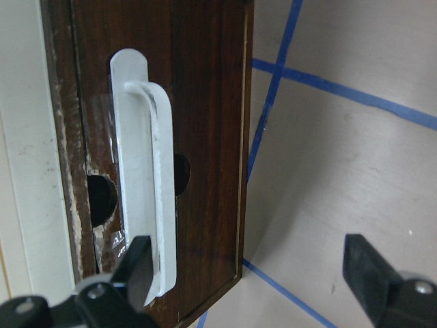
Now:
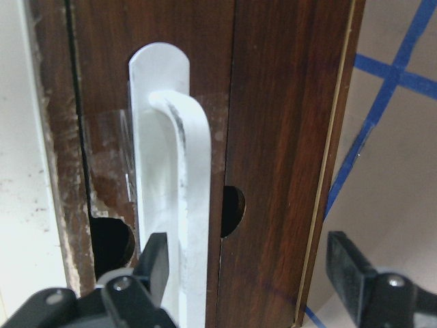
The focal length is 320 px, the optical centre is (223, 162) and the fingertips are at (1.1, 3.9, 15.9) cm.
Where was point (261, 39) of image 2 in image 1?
[189, 48]
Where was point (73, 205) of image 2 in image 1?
[76, 163]
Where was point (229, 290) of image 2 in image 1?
[184, 241]
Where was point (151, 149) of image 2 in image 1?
[127, 122]
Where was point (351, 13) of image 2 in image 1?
[245, 30]
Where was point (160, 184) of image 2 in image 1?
[134, 149]
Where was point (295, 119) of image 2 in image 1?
[218, 105]
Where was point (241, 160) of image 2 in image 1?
[184, 135]
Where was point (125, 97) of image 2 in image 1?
[108, 85]
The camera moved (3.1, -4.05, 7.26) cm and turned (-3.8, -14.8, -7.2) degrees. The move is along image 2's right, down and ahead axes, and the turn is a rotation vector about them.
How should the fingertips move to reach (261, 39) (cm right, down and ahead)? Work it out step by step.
Same point in image 1: (189, 48)
Lens distortion: small
Without the rotation = (189, 48) rotated by (3.8, 14.8, 7.2) degrees = (289, 24)
Parallax in x = 289 - 261 = 28 px
Pixels from centre = 289 - 223 = 66 px
Depth = (focal length × move right - pixels from centre × move ahead) / parallax = (320 × 3.1 - 66 × 7.26) / 28 = (992 - 479.16) / 28 = 512.84 / 28 = 18.3 cm
Right of the camera = (x - centre x) × depth / focal length = (261 - 223) × 18.3 / 320 = 2.2 cm
Down from the camera = (y - centre y) × depth / focal length = (39 - 162) × 18.3 / 320 = -7.0 cm
From the fingertips = (right, down, depth) - fingertips = (2.2, -7.0, 18.3) - (1.1, 3.9, 15.9) = (1.1, -10.9, 2.4) cm
If I closed now, would that point be between the fingertips? no
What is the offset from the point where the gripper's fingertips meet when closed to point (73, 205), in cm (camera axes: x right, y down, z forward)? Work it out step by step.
Same point in image 1: (76, 163)
Lens distortion: small
Without the rotation = (76, 163) rotated by (3.8, 14.8, 7.2) degrees = (169, 130)
Parallax in x = 169 - 73 = 96 px
Pixels from centre = 169 - 223 = -54 px
Depth = (focal length × move right - pixels from centre × move ahead) / parallax = (320 × 3.1 - (-54) × 7.26) / 96 = (992 - (-392.04)) / 96 = 1384.04 / 96 = 14.4 cm
Right of the camera = (x - centre x) × depth / focal length = (73 - 223) × 14.4 / 320 = -6.8 cm
Down from the camera = (y - centre y) × depth / focal length = (205 - 162) × 14.4 / 320 = 1.9 cm
From the fingertips = (right, down, depth) - fingertips = (-6.8, 1.9, 14.4) - (1.1, 3.9, 15.9) = (-7.9, -2.0, -1.5) cm
If I closed now, would that point be between the fingertips? no
